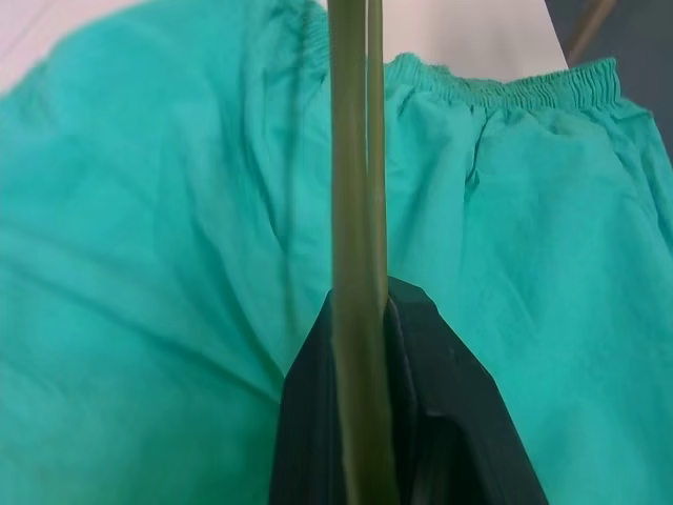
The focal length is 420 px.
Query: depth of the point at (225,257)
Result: 6.7 in from the camera.
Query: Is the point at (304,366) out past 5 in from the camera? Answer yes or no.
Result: No.
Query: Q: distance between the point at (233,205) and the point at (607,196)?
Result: I'd say 6.8 in.
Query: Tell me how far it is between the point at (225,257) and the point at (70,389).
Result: Around 2.8 in, point to point.
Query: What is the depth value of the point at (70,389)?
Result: The point at (70,389) sits about 5.5 in away.
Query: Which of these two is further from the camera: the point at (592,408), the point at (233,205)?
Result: The point at (233,205) is the farther one.
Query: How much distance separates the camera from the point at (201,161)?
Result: Its depth is about 7.6 in.
